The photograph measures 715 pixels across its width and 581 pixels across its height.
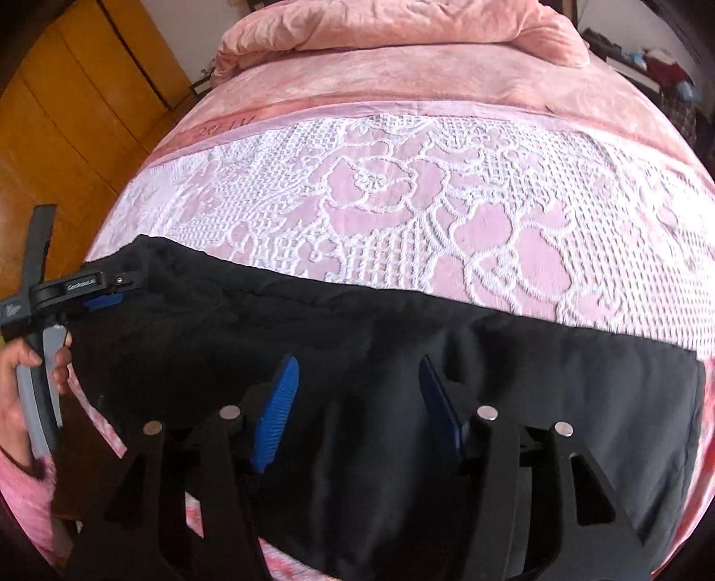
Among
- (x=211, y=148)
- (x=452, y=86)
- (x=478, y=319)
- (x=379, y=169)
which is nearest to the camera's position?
(x=478, y=319)

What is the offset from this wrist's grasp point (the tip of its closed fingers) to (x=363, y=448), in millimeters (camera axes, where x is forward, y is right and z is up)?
(6, -1, -49)

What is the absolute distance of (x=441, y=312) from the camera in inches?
7.21

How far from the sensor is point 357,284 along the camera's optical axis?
229mm

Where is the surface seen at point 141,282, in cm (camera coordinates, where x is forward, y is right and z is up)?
(23.3, -24.7, 1.3)

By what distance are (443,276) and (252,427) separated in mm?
185

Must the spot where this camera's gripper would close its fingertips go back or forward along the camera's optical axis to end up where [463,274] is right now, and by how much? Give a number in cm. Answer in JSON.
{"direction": "forward", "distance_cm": 8.4}

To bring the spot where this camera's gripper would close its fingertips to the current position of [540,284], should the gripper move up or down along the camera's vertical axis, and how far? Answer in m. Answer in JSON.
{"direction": "up", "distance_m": 0.044}

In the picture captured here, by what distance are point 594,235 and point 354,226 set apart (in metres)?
0.245

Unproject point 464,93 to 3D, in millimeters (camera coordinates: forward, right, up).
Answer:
(342, 170, 332)

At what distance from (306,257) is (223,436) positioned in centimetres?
20.7

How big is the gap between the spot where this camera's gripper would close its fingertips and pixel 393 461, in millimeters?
59

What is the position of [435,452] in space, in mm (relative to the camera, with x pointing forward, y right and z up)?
(132, 41, -89)

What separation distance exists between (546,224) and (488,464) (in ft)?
0.788

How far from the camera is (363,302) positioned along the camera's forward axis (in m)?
0.199

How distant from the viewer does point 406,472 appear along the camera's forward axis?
12.7cm

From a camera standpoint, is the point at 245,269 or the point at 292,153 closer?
the point at 245,269

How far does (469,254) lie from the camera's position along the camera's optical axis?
21.9cm

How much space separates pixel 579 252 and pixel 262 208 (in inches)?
13.53

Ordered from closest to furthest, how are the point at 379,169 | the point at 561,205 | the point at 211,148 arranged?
1. the point at 561,205
2. the point at 379,169
3. the point at 211,148

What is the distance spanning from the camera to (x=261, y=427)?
2.82 inches

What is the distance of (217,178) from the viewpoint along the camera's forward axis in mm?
370

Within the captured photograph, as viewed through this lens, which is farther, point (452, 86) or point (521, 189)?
point (452, 86)

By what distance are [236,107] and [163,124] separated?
1612mm

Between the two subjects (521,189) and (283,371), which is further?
(521,189)

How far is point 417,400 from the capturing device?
0.146 m

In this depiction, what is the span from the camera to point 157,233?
356mm
